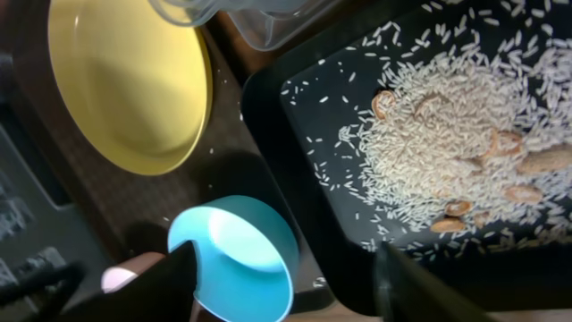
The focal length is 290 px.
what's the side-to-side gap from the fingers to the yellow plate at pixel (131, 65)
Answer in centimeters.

14.2 cm to the left

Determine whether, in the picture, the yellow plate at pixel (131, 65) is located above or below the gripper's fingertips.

Above

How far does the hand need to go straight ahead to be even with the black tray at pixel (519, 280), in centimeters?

Approximately 6.2 cm

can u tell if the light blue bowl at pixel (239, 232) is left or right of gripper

Left

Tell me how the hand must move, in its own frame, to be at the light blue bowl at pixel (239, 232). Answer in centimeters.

4.4 cm to the left / 10.9 cm down / 15.4 cm forward

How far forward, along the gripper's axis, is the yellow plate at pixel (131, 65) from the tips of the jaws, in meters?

Approximately 0.207 m

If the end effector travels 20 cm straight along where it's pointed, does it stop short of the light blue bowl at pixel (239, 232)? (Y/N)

N

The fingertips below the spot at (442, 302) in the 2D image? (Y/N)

N

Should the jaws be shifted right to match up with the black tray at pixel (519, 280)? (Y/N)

Y

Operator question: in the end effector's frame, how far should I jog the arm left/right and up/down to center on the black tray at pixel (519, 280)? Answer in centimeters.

14.8 cm to the right / 7.3 cm down

